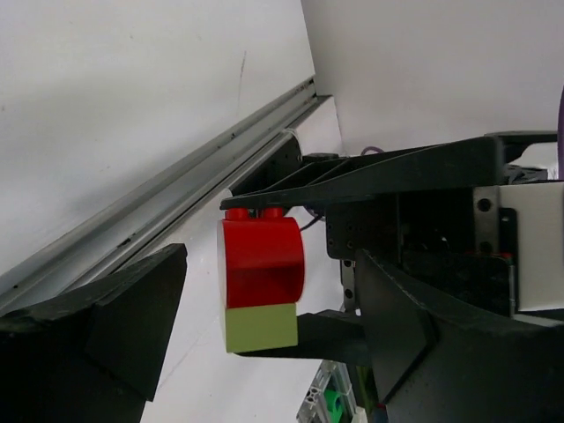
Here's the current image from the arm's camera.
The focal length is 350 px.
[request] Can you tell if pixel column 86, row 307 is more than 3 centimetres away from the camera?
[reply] yes
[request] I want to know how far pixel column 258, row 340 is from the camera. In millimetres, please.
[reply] Pixel column 258, row 340 sits about 161 millimetres away.
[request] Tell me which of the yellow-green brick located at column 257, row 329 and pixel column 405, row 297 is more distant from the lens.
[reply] the yellow-green brick located at column 257, row 329
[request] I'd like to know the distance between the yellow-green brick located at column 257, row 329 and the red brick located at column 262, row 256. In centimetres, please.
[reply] Roughly 3.4 centimetres.
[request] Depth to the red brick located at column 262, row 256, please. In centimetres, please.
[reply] 16.5 centimetres.
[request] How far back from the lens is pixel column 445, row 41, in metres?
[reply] Estimated at 0.596 metres.
